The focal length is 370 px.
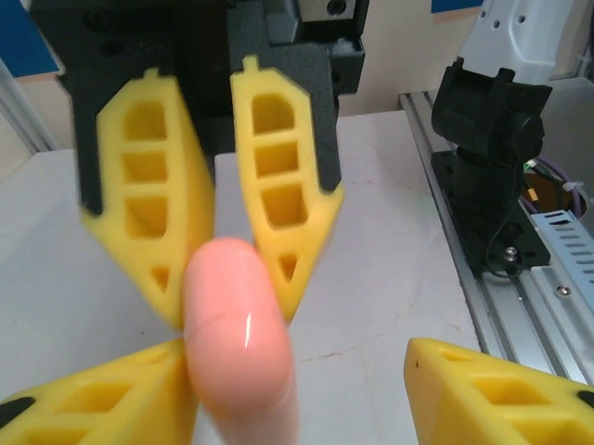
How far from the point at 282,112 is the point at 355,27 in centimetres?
4.7

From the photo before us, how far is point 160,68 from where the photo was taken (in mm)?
92

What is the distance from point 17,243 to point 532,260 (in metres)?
0.62

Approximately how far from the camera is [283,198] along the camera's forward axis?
0.09m

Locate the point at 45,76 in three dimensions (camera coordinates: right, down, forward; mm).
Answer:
(-470, -271, 671)

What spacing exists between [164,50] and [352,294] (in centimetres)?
28.7

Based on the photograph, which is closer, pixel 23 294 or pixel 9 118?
pixel 23 294

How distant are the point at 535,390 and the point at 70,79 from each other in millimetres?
122

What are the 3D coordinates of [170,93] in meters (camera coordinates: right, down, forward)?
(-0.032, -0.032, 0.091)

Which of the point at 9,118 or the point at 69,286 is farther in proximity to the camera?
the point at 9,118

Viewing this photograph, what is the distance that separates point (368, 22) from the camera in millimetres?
574

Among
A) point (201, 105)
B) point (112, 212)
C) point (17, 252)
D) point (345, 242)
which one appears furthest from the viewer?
point (17, 252)

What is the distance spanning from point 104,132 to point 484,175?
0.35m

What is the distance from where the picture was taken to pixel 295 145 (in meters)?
0.09

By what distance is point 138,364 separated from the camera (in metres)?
0.07

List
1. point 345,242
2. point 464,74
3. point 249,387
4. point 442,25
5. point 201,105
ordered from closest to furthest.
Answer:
point 249,387 < point 201,105 < point 464,74 < point 345,242 < point 442,25

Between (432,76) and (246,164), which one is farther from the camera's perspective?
(432,76)

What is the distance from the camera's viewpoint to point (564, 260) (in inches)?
13.10

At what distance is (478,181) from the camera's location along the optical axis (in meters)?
0.36

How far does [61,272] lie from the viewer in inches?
17.12

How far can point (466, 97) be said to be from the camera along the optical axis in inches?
12.34

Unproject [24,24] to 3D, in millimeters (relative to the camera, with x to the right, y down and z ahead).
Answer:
(-463, -335, 614)

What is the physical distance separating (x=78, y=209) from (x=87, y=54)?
51.1cm
